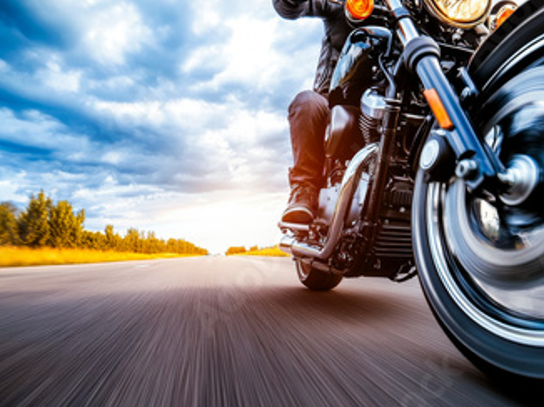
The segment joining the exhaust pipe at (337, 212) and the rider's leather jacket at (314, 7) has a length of 0.83 m.
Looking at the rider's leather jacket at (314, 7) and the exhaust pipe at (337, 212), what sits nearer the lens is the exhaust pipe.
